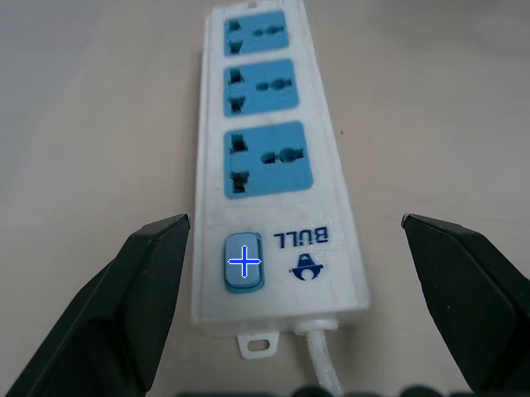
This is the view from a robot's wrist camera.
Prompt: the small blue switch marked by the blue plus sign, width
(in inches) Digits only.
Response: 0.5

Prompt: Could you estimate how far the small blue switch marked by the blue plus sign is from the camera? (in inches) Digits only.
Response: 4.5

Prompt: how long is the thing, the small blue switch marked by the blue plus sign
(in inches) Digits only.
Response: 0.8

